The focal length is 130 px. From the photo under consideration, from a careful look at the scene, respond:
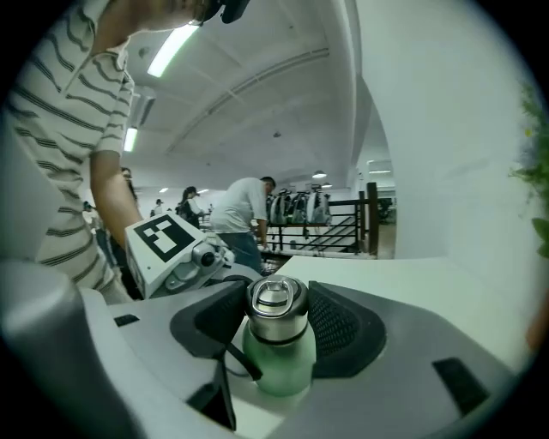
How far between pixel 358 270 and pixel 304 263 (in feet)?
0.59

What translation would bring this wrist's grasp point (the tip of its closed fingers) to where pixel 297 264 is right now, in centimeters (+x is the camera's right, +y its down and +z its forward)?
(8.4, 10.7, 33.4)

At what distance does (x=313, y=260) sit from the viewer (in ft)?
1.51

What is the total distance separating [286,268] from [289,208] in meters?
1.29

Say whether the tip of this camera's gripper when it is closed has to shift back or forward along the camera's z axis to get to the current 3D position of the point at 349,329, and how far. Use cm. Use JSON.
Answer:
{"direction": "back", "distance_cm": 5.8}

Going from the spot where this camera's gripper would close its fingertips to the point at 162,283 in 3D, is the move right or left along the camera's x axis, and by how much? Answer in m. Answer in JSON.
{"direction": "left", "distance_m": 0.107}

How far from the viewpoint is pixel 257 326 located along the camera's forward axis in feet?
0.27

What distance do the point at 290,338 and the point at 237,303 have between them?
5.2cm

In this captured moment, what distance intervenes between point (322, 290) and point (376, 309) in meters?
0.04

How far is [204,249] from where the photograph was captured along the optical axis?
139mm

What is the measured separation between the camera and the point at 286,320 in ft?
0.25

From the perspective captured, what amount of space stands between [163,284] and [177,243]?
46mm

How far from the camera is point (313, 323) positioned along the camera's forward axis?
0.261ft

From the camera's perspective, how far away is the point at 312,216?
1526mm

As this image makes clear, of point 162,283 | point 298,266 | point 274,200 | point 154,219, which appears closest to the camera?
point 162,283

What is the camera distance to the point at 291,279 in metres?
0.10

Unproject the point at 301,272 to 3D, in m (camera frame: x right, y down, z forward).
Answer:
(0.081, 0.165, 0.383)

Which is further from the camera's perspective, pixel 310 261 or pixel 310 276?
pixel 310 261

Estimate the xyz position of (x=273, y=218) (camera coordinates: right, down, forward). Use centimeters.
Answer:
(-3.0, -1.4, 175.1)

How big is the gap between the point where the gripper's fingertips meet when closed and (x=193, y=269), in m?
0.09

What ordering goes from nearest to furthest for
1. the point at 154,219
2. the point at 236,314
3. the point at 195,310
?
the point at 195,310 < the point at 236,314 < the point at 154,219

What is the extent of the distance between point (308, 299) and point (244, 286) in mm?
50

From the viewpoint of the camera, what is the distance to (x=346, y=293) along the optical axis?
0.07 meters

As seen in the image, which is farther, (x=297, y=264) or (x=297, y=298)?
(x=297, y=264)

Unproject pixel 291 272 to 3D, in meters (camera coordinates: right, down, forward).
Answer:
(0.050, 0.167, 0.391)

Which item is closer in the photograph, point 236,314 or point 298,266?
point 236,314

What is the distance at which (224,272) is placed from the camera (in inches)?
6.16
